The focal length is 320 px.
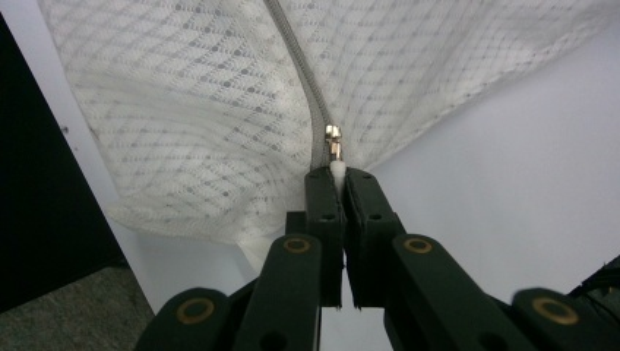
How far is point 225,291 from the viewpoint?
0.143 metres

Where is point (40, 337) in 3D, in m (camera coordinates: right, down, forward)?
(-0.507, 0.305, 0.596)

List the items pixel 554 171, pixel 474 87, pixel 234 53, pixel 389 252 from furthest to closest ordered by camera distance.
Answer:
1. pixel 554 171
2. pixel 474 87
3. pixel 234 53
4. pixel 389 252

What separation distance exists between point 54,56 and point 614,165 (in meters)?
0.318

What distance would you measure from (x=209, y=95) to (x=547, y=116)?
0.200 m

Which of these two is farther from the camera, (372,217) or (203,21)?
(203,21)

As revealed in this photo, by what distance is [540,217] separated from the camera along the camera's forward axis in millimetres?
192

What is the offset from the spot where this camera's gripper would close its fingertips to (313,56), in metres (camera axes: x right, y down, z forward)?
(-0.007, -0.049, 0.002)

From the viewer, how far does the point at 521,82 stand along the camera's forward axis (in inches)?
7.41

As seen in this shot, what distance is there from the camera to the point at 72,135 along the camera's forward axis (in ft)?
0.416

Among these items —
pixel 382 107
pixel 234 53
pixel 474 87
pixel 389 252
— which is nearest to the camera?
pixel 389 252

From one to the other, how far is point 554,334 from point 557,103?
200mm

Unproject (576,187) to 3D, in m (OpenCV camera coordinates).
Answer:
(0.170, 0.008, 0.200)

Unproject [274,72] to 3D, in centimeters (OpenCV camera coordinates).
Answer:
(-1.2, -3.5, 10.7)

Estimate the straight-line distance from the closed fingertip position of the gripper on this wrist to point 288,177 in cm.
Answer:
1.7

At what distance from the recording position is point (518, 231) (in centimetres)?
18.8

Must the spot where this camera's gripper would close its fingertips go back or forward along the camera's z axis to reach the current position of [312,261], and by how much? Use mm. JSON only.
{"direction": "back", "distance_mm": 48}

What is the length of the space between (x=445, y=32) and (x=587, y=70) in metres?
0.120

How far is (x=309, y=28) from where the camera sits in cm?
11.2

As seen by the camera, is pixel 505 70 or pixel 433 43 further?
pixel 505 70

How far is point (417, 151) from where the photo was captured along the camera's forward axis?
170 mm

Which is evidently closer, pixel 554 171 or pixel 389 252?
pixel 389 252

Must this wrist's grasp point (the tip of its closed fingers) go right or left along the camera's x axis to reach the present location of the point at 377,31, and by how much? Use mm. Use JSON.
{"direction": "right", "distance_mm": 20}

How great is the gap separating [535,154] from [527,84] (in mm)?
43

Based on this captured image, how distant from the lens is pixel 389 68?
140 mm

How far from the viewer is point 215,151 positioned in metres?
0.106

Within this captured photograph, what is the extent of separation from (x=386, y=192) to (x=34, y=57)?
0.163 meters
